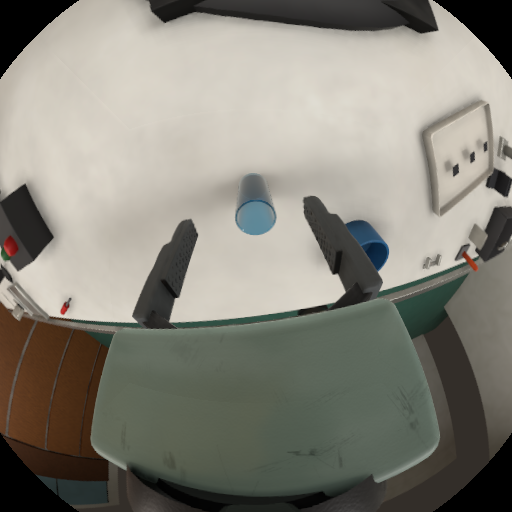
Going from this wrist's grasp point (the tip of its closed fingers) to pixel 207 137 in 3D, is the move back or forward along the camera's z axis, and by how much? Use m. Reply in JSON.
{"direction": "forward", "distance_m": 0.026}

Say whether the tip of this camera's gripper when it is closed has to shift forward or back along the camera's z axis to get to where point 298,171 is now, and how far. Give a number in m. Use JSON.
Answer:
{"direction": "forward", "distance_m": 0.055}

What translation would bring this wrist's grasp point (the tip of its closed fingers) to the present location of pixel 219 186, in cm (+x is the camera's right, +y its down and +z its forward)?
(-3.5, -4.8, 6.3)

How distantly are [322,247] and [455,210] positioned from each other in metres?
0.38

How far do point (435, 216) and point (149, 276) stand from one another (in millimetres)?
408

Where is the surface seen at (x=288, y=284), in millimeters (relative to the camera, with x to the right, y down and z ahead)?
(55, 48, 310)

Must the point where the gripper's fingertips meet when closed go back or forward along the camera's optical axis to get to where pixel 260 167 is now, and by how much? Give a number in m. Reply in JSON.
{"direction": "forward", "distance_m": 0.051}

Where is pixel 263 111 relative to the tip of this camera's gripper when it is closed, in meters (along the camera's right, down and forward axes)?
(0.013, -0.110, 0.012)

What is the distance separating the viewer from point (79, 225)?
20.6 centimetres

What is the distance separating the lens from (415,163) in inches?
6.56

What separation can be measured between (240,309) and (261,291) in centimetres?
6.9

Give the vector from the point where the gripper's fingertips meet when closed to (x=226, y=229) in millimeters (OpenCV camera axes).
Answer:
(-31, -5, 102)

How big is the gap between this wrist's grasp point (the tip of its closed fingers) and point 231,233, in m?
0.11

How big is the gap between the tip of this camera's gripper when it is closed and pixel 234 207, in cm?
8.9

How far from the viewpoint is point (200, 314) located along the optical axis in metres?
0.36

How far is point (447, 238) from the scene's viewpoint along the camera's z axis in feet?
0.83

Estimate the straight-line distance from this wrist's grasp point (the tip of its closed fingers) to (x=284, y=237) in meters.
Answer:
0.12

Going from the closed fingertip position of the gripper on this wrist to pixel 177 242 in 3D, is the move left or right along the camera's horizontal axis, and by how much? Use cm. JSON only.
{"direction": "left", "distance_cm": 4.2}

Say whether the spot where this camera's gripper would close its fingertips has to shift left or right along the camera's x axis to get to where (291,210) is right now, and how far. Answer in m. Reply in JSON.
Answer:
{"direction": "right", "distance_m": 0.049}

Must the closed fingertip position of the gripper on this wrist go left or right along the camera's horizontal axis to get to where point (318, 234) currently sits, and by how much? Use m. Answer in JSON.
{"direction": "right", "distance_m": 0.041}
